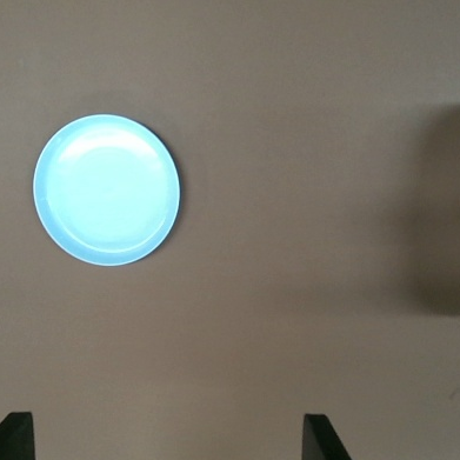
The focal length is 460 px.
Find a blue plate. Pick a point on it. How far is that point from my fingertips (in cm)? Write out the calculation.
Where the fingertips would meet: pixel (168, 439), depth ≈ 16.4 cm
Blue plate: pixel (108, 191), depth ≈ 57.9 cm
Forward = object depth - fingertip depth = 57.9 - 16.4 = 41.5 cm
Right of the fingertips ≈ -10.1 cm
Down from the fingertips ≈ -15.9 cm
Straight-line distance = sqrt(forward^2 + right^2 + down^2) = sqrt(41.5^2 + (-10.1)^2 + (-15.9)^2) = 45.6 cm
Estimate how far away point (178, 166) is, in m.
0.57
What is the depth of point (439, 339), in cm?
58.7
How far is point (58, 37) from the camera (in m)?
0.55
